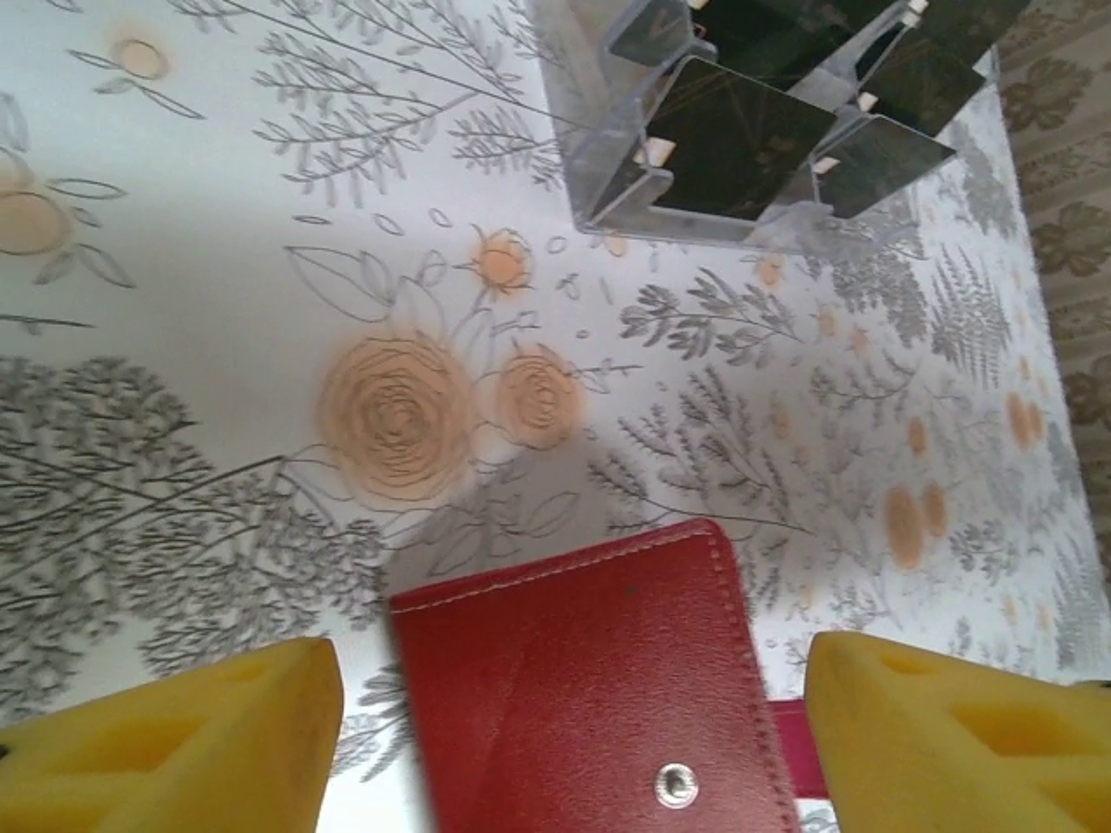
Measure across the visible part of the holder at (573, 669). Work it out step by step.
Actual span ~ 7.4 cm
Edge pixels: (420, 756), (758, 673)
Span in the image = sqrt((758 - 420)**2 + (756 - 673)**2) = 348 px
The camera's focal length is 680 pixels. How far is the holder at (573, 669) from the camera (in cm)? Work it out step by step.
Distance = focal length * actual span / span in the image = 680 * 7.4 / 348 = 14.5 cm
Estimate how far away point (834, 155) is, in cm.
25.7
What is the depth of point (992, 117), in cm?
55.6
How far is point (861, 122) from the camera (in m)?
0.239
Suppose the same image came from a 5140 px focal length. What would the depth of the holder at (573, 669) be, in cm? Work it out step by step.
Distance = focal length * actual span / span in the image = 5140 * 7.4 / 348 = 109.3 cm
